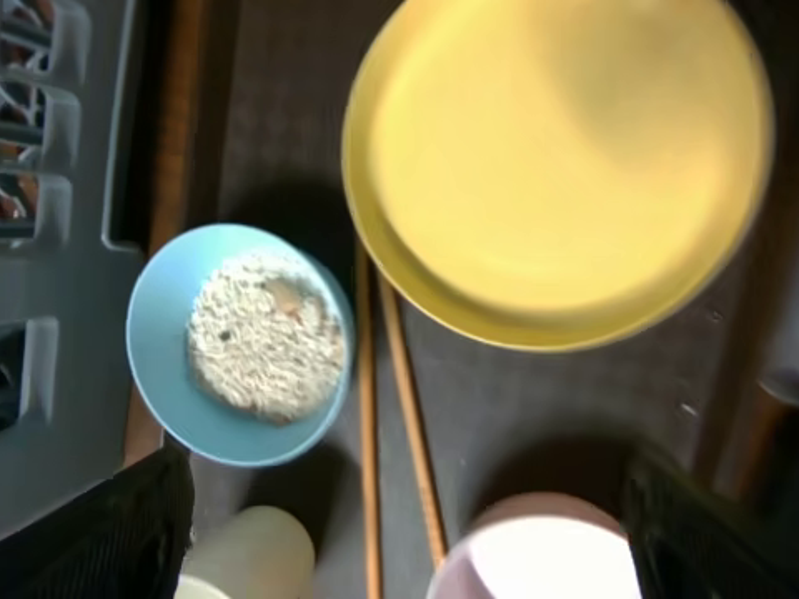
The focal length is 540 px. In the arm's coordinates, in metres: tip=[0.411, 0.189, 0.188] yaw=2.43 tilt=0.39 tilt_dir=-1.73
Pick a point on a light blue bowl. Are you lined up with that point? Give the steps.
Light blue bowl: pixel (223, 433)
Where the gripper would land: (478, 335)
Offset right in the image ≈ -0.130 m
Offset up in the image ≈ -0.056 m
Image right, in the arm's axes = (cos(yaw), sin(yaw)) = (cos(2.43), sin(2.43)) = (-0.757, 0.653)
Image up, in the arm's axes = (-sin(yaw), cos(yaw)) = (-0.653, -0.757)
Move = offset right × image right + offset up × image up = -0.130 × (-0.757, 0.653) + (-0.056) × (-0.653, -0.757) = (0.135, -0.042) m
Target = tip + move = (0.411, 0.189) + (0.135, -0.042) = (0.546, 0.147) m
Length of the move = √(0.135² + (-0.042)²) = 0.141 m
Lined up (within 0.02 m)? 0.141 ≥ 0.02, so no
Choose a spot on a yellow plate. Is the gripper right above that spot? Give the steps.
Yellow plate: pixel (560, 125)
Where the gripper would land: (478, 335)
Offset right in the image ≈ 0.037 m
Offset up in the image ≈ 0.101 m
Image right, in the arm's axes = (cos(yaw), sin(yaw)) = (cos(2.43), sin(2.43)) = (-0.757, 0.653)
Image up, in the arm's axes = (-sin(yaw), cos(yaw)) = (-0.653, -0.757)
Move = offset right × image right + offset up × image up = 0.037 × (-0.757, 0.653) + 0.101 × (-0.653, -0.757) = (-0.094, -0.052) m
Target = tip + move = (0.411, 0.189) + (-0.094, -0.052) = (0.317, 0.137) m
Length of the move = √((-0.094)² + (-0.052)²) = 0.107 m
Lined up (within 0.02 m)? 0.107 ≥ 0.02, so no
